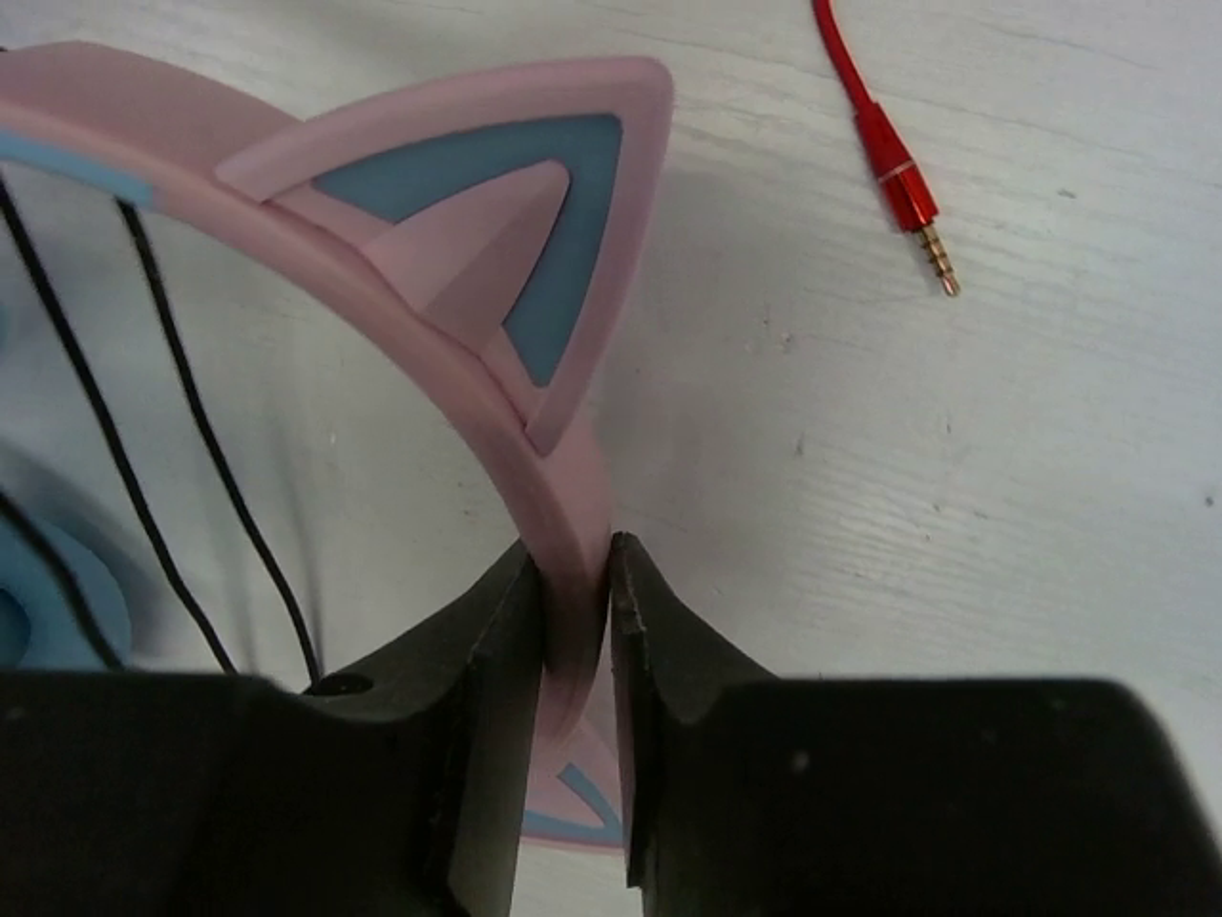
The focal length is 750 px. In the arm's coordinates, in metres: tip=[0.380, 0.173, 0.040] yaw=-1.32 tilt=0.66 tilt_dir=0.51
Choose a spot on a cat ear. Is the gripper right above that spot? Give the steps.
Cat ear: at (493, 191)
Spot straight below the gripper: (602, 519)
Error right in the image ≈ 0.001 m
Error up in the image ≈ 0.063 m
Image right, in the arm's axes = (cos(yaw), sin(yaw)) = (cos(-1.32), sin(-1.32)) = (0.248, -0.969)
Image up, in the arm's axes = (-sin(yaw), cos(yaw)) = (0.969, 0.248)
Move = error right × image right + error up × image up = 0.001 × (0.248, -0.969) + 0.063 × (0.969, 0.248) = (0.061, 0.015) m
Goal = tip + move = (0.380, 0.173) + (0.061, 0.015) = (0.441, 0.188) m
Distance to move = √(0.061² + 0.015²) = 0.063 m
Lined up (within 0.02 m)? 0.063 ≥ 0.02, so no
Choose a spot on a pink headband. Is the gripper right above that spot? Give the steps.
Pink headband: at (464, 214)
Spot straight below the gripper: (602, 519)
Error right in the image ≈ -0.003 m
Error up in the image ≈ 0.061 m
Image right, in the arm's axes = (cos(yaw), sin(yaw)) = (cos(-1.32), sin(-1.32)) = (0.248, -0.969)
Image up, in the arm's axes = (-sin(yaw), cos(yaw)) = (0.969, 0.248)
Move = error right × image right + error up × image up = -0.003 × (0.248, -0.969) + 0.061 × (0.969, 0.248) = (0.058, 0.018) m
Goal = tip + move = (0.380, 0.173) + (0.058, 0.018) = (0.438, 0.191) m
Distance to move = √(0.058² + 0.018²) = 0.061 m
Lined up (within 0.02 m)? 0.061 ≥ 0.02, so no
